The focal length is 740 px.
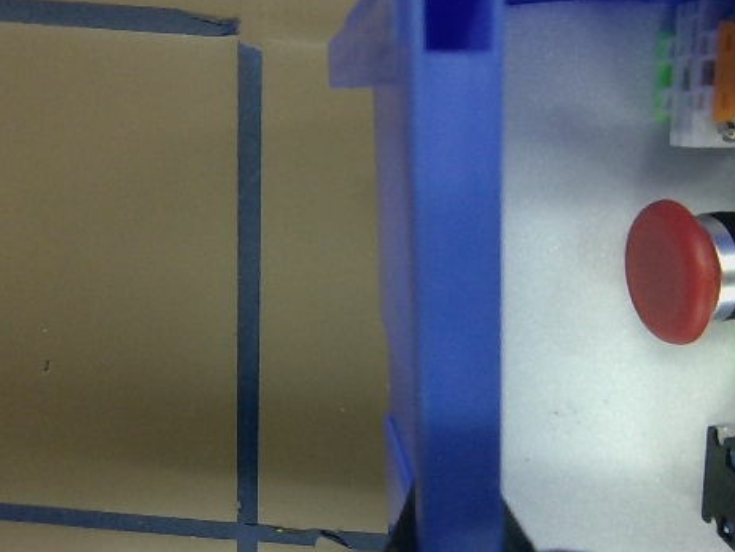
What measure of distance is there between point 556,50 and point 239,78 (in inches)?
5.43

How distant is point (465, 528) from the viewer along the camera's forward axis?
0.10 m

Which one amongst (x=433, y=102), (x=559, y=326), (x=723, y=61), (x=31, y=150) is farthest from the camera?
(x=31, y=150)

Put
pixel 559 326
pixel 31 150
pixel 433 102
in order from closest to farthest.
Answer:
pixel 433 102, pixel 559 326, pixel 31 150

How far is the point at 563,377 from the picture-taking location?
0.27 metres

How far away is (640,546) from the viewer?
0.914ft

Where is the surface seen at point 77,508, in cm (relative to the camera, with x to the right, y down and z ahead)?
(-14.4, 11.6, 37.6)

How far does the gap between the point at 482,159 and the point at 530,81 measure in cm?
17.5

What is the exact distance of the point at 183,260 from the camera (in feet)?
1.09

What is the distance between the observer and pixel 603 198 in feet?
0.85

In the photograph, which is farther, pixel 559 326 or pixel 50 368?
pixel 50 368

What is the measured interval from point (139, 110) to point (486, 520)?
0.863 ft

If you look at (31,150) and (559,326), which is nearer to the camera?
(559,326)

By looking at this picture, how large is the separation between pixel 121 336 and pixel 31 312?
0.140 feet

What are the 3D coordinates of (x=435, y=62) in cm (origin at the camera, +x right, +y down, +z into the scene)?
(0.8, -2.5, 8.4)

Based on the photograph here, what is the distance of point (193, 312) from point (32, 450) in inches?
4.43

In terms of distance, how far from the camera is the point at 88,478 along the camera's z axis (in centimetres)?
37.0

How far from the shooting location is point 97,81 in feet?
1.03

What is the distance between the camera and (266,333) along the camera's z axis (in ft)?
1.13

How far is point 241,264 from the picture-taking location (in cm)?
33.9

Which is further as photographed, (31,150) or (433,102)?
(31,150)

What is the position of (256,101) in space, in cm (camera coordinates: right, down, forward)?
(-4.8, -7.5, 31.8)

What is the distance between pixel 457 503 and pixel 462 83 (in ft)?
0.18
